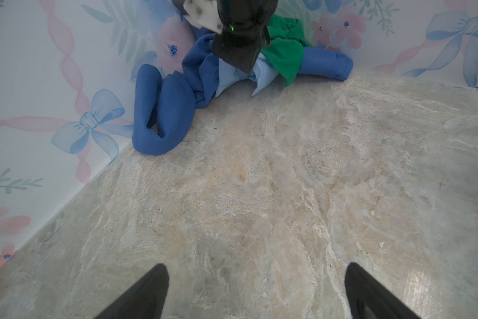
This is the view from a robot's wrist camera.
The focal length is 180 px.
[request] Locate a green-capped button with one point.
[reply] No green-capped button visible.
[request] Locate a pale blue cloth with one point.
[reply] (x=234, y=76)
